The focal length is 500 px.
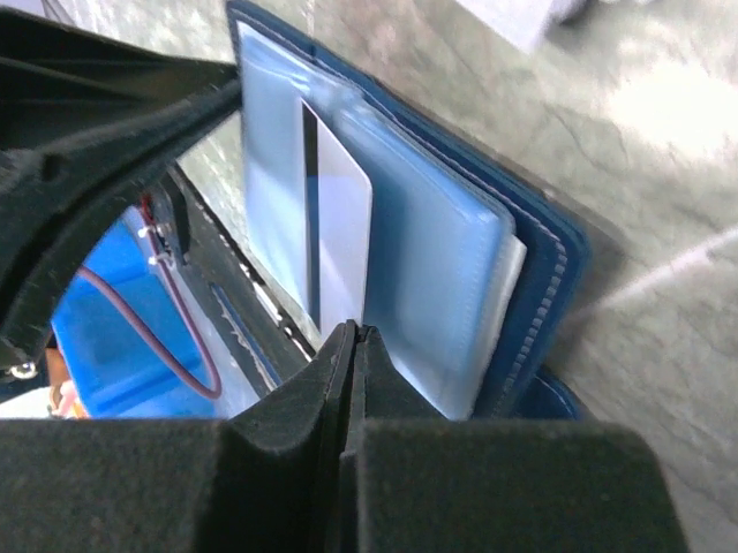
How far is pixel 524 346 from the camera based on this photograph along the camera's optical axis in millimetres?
110

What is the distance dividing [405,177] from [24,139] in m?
0.116

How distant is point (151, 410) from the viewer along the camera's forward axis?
1.658ft

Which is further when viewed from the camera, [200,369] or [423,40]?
[200,369]

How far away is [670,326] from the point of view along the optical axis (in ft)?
0.289

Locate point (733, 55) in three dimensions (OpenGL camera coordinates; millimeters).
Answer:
(50, 30, -66)

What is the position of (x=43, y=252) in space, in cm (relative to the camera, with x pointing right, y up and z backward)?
(-9.4, 0.7, -14.5)

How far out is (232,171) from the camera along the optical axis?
24.9 cm

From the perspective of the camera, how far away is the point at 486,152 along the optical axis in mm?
109

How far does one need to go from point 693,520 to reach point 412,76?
11.3 centimetres

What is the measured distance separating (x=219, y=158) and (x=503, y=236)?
7.71 inches

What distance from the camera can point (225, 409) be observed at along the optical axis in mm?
520

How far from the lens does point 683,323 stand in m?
0.086

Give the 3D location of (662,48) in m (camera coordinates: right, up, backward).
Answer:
(0.044, 0.034, -0.073)

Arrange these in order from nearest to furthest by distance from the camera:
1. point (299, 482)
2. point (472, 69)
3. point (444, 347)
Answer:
point (299, 482), point (472, 69), point (444, 347)

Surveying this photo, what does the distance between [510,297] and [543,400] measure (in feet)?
0.094

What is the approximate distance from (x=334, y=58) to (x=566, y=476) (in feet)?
0.435

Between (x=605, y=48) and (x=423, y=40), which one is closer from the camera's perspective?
(x=605, y=48)

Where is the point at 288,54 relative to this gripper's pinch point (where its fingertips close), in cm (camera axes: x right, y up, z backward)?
(-2.1, 8.5, -0.2)

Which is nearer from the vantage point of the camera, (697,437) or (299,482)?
(299,482)

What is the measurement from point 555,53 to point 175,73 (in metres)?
0.139

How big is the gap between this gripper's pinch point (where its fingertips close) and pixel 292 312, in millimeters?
111

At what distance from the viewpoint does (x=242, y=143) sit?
19.6 cm

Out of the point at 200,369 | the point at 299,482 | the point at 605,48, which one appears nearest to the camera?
the point at 299,482

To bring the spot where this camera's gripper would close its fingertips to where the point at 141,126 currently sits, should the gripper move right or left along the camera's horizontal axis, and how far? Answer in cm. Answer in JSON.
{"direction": "left", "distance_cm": 6.7}

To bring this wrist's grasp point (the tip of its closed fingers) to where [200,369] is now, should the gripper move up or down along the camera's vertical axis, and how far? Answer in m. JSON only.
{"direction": "down", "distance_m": 0.076}

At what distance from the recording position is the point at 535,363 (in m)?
0.110
